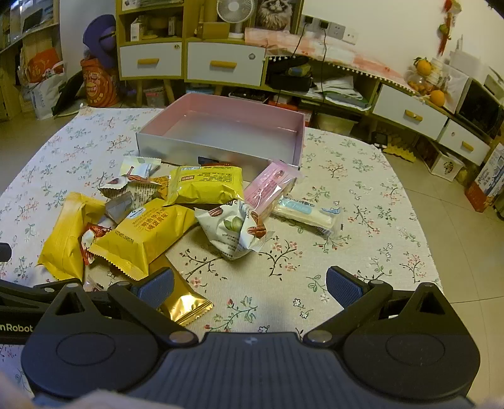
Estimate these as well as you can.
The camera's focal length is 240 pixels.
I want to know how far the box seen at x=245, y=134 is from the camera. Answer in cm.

42.9

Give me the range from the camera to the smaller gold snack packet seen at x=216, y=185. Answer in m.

0.237

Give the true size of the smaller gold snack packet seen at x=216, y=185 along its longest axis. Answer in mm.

82

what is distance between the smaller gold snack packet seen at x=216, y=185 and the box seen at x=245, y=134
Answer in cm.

23.0

